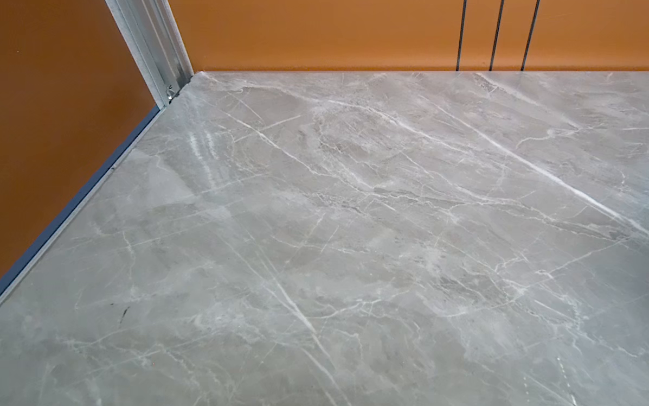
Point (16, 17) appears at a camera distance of 13 in.
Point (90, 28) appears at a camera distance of 16 in.
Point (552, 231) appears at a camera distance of 8 in.
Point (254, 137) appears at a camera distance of 13 in.
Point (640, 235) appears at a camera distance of 8 in.
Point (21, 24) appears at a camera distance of 13 in.
